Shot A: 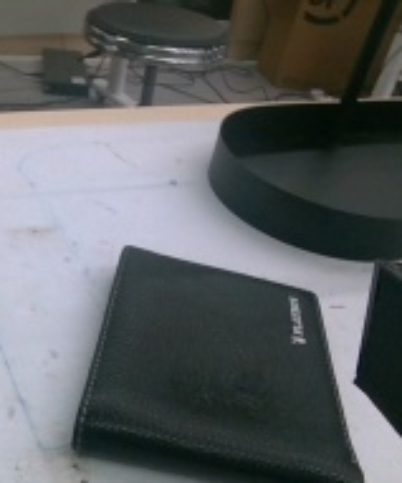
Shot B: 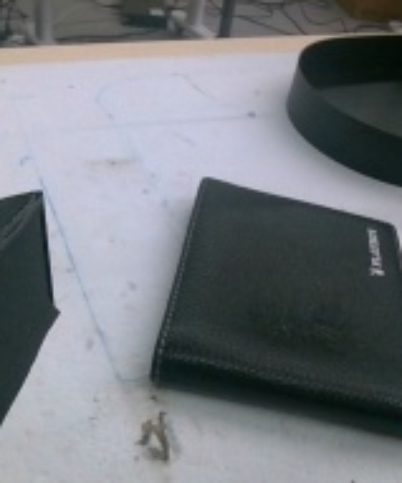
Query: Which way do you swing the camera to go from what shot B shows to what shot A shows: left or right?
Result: Right
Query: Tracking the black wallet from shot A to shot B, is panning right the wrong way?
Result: No
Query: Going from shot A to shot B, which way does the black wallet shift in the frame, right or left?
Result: Right
